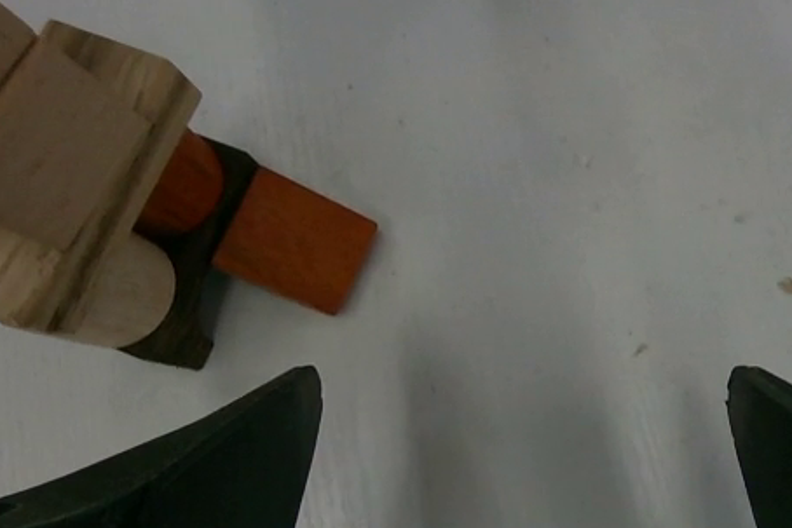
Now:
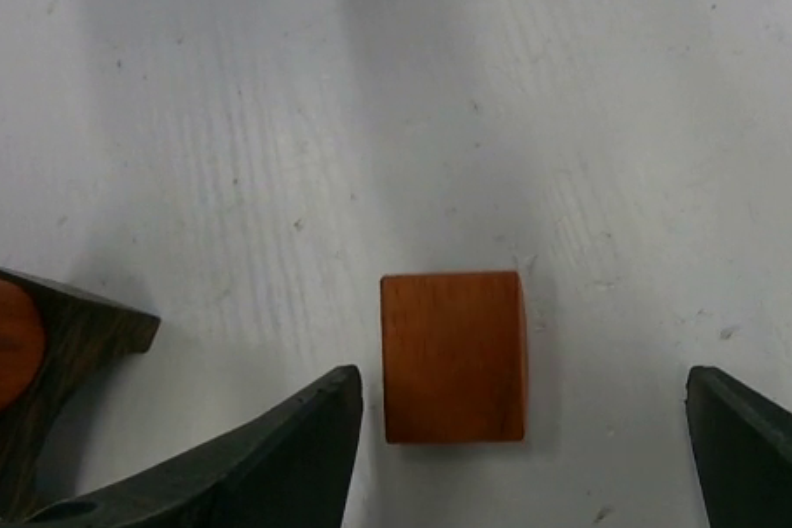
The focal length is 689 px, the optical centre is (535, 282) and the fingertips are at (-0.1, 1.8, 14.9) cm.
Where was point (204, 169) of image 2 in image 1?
[325, 77]
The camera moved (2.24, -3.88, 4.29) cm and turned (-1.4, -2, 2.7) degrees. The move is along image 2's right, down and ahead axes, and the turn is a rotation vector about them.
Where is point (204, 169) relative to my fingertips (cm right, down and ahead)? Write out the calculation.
In image 1: (325, 77)
Lens distortion: small
Without the rotation = (325, 77) rotated by (1.4, 2, -2.7) degrees = (340, 70)
Shift in x = 340 - 204 = 136 px
Pixels from centre = 340 - 535 = -195 px
Depth = (focal length · move right - pixels from centre · move ahead) / shift = (689 · 2.24 - (-195) · 4.29) / 136 = (1543.36 - (-836.55)) / 136 = 2379.91 / 136 = 17.5 cm
Right of the camera = (x - centre x) · depth / focal length = (204 - 535) · 17.5 / 689 = -8.4 cm
Down from the camera = (y - centre y) · depth / focal length = (169 - 282) · 17.5 / 689 = -2.9 cm
From the fingertips = (right, down, depth) - fingertips = (-8.4, -2.9, 17.5) - (-0.1, 1.8, 14.9) = (-8.3, -4.7, 2.6) cm
If I closed now, would that point be between the fingertips? no
